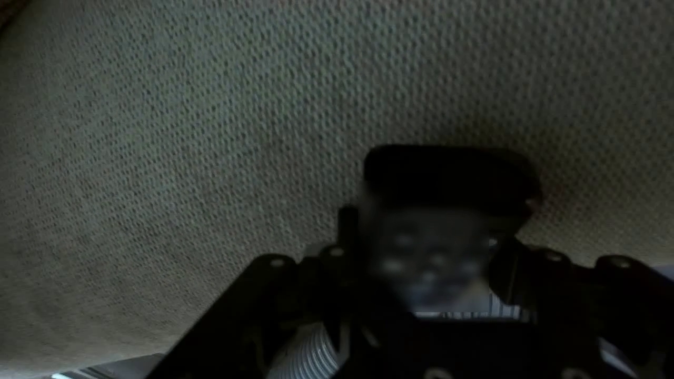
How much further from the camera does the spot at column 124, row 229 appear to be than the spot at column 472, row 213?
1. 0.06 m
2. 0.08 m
1
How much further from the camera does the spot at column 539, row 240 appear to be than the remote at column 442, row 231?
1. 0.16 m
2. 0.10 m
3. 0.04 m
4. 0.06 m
3
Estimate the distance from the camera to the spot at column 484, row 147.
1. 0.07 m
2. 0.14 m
2
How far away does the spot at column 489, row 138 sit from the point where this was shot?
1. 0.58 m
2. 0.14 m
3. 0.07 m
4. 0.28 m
2
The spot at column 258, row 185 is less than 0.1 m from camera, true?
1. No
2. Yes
1
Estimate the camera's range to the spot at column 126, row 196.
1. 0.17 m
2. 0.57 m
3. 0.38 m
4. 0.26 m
1
